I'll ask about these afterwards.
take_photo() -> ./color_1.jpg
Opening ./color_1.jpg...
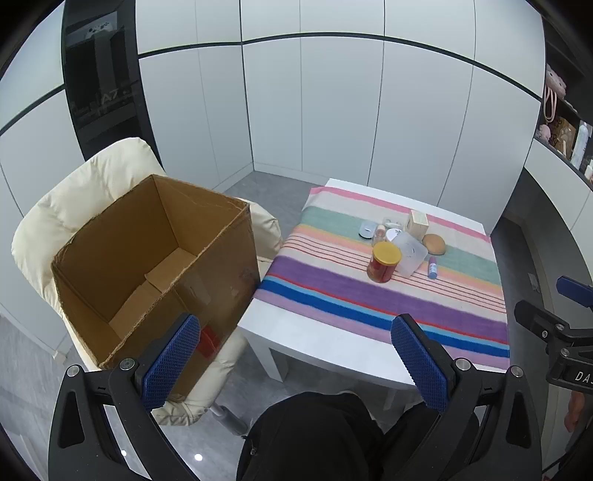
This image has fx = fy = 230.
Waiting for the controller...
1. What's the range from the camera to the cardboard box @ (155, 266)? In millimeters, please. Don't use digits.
Four hundred eighty-four millimetres.
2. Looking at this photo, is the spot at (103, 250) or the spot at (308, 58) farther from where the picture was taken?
The spot at (308, 58).
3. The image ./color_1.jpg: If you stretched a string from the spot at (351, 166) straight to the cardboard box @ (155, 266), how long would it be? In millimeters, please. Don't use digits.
One thousand two hundred eighteen millimetres.
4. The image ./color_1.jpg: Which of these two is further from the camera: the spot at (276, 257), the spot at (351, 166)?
The spot at (351, 166).
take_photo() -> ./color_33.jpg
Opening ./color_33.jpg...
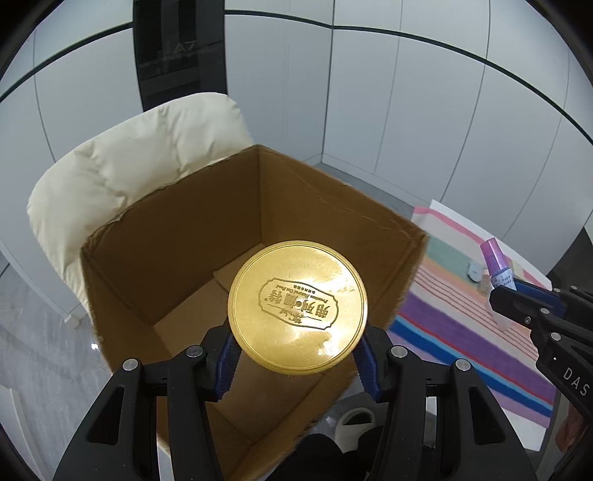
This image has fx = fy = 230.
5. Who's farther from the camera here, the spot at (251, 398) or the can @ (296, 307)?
The spot at (251, 398).
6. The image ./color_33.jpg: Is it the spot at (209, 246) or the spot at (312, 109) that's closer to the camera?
The spot at (209, 246).
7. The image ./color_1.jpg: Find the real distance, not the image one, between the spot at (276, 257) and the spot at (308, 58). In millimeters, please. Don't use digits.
One thousand one hundred eighty-seven millimetres.
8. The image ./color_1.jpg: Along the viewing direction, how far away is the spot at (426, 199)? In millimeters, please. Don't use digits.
One thousand one hundred eighty-nine millimetres.
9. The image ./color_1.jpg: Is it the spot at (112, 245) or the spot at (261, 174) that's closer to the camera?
The spot at (112, 245).
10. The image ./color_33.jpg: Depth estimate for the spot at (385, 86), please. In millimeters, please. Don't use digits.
Nine hundred forty millimetres.
